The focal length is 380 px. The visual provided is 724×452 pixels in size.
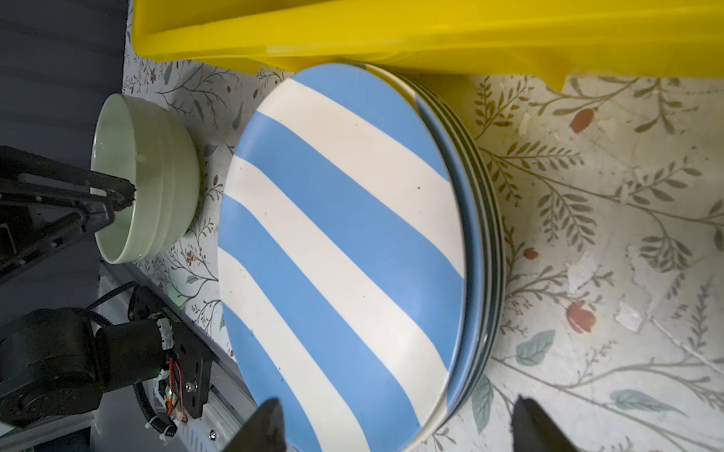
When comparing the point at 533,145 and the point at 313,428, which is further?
the point at 313,428

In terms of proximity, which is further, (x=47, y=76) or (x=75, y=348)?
(x=47, y=76)

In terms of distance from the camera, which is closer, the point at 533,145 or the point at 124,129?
the point at 533,145

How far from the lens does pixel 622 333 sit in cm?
14.8

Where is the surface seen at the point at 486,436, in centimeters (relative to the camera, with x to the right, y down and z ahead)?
(6.4, 10.0, 19.5)

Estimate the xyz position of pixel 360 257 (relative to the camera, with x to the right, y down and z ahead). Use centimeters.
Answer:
(0.0, 1.5, 20.5)

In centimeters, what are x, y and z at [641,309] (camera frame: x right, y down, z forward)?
(11.1, 3.1, 14.3)

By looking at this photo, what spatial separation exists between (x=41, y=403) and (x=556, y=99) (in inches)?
18.01

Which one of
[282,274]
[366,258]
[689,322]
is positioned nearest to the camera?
[689,322]

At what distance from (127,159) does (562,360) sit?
0.470 metres

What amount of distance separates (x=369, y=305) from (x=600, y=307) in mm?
107

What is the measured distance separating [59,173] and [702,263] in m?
0.355

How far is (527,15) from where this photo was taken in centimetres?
7.8

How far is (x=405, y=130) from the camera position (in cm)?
17.4

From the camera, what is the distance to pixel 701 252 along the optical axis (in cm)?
12.8

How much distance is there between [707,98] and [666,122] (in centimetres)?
1.4

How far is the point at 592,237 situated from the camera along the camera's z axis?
0.506 ft

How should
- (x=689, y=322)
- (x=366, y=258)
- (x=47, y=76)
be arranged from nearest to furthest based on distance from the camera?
(x=689, y=322), (x=366, y=258), (x=47, y=76)

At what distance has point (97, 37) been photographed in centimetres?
61.8

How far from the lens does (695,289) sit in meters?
0.130

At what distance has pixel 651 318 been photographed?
0.140m

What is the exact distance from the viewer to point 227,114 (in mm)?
383
